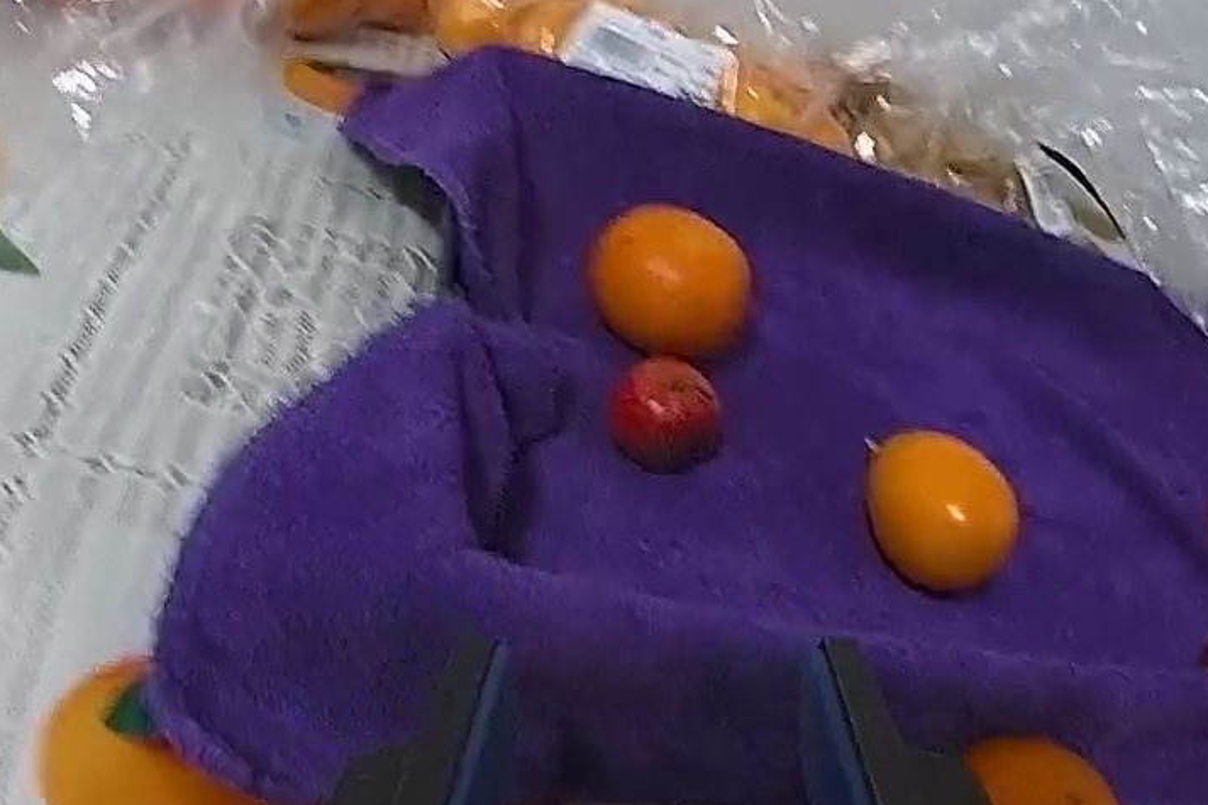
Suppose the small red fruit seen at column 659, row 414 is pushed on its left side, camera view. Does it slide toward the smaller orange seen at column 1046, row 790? Yes.
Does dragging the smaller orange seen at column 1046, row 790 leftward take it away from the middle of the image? No.
